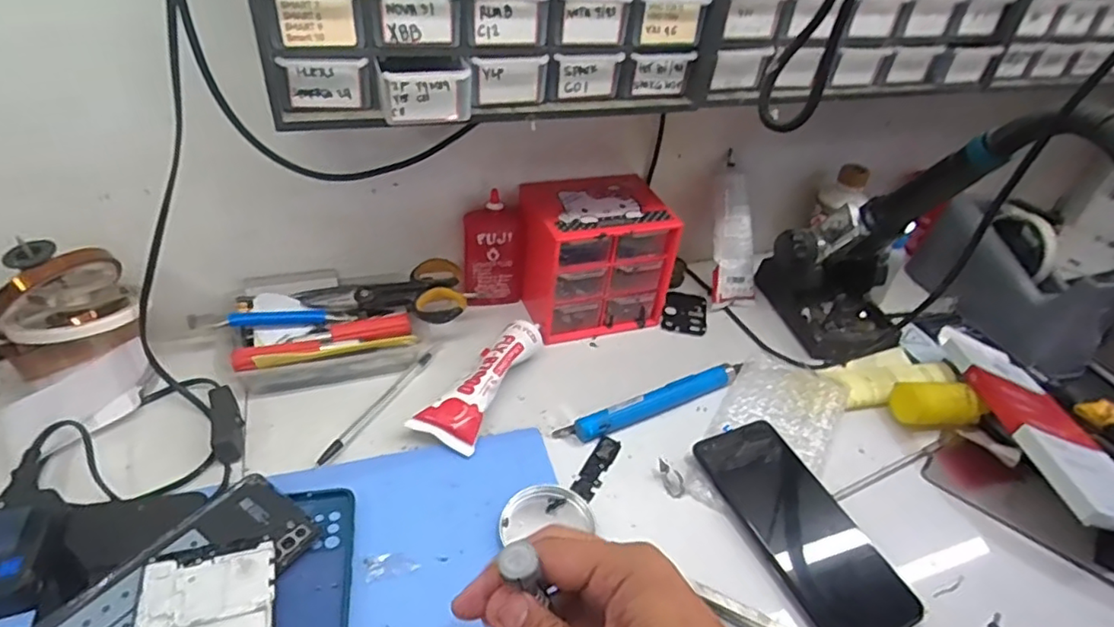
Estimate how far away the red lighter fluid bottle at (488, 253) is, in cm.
59.1
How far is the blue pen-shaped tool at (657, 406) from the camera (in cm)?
52.1
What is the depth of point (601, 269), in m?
0.54
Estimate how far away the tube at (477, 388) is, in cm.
50.7
